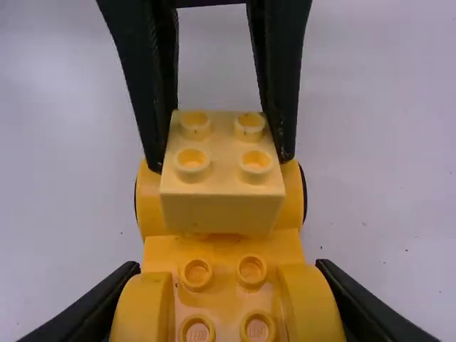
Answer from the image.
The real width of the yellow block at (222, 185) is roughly 3.2 cm.
